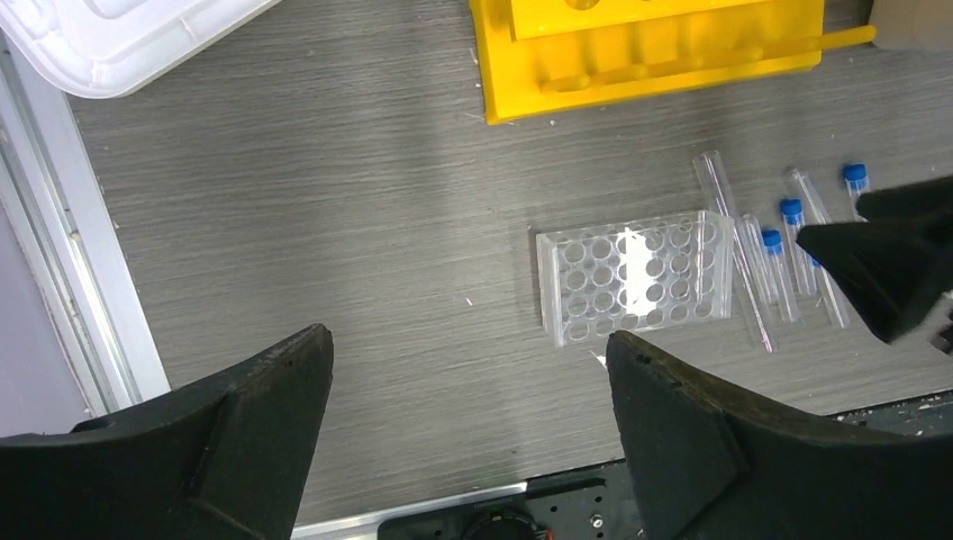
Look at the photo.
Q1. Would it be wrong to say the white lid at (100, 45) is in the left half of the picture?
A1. no

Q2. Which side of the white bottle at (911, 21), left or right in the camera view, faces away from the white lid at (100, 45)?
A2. right

